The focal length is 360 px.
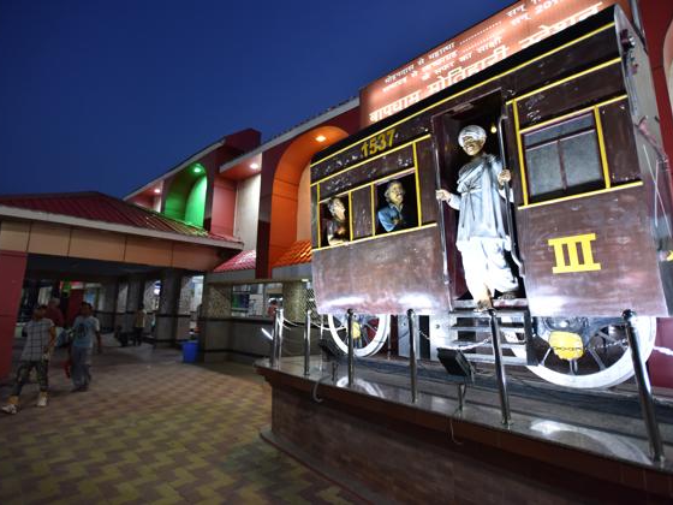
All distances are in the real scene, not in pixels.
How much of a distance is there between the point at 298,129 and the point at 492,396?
8.70m

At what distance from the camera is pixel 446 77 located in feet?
20.6

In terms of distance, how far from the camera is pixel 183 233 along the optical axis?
1148cm

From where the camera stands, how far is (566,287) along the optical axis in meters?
2.87

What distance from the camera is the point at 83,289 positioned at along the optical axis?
25.5 m

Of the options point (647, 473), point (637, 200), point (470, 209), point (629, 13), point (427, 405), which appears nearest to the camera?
point (647, 473)

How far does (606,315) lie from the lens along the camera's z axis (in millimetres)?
2696

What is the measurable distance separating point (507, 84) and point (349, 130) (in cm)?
561

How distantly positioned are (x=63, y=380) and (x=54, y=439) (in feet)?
16.2

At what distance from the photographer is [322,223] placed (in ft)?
18.0

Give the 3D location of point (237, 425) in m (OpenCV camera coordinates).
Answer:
(-1.60, 2.78, 5.92)

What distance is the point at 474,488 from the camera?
109 inches

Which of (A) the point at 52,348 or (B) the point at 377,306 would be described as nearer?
(B) the point at 377,306

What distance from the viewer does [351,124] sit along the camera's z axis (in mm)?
8509

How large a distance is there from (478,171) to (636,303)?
1767mm

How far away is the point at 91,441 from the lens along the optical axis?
5.09 meters

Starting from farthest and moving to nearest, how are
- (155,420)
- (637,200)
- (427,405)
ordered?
(155,420)
(427,405)
(637,200)

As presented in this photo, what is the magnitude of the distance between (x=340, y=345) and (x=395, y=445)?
2.82 meters

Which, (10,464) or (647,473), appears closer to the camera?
(647,473)

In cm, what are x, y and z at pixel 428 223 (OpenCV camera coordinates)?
(102, -33, 401)

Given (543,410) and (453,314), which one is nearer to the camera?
(543,410)

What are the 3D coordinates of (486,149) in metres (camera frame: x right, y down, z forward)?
(1.85, -1.27, 4.47)

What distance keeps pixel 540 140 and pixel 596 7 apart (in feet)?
11.3
